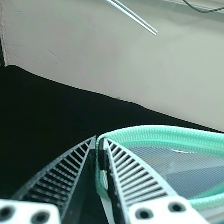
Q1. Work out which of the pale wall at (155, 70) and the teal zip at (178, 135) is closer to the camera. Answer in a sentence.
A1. Depth-wise, of the pale wall at (155, 70) and the teal zip at (178, 135), the nearer is the teal zip.

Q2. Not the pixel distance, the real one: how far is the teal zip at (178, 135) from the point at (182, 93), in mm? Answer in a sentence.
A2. Between the teal zip at (178, 135) and the point at (182, 93), the distance is 458 mm.

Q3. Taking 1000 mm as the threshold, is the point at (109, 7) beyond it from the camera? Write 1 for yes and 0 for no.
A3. 0

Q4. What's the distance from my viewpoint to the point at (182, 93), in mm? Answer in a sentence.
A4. In this image, the depth of the point at (182, 93) is roughly 589 mm.

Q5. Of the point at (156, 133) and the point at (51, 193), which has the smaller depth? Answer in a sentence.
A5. The nearer to the camera, of the point at (156, 133) and the point at (51, 193), is the point at (51, 193).

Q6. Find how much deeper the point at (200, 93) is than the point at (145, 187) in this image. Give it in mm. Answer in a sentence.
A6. The range offset of the point at (200, 93) beyond the point at (145, 187) is 484 mm.

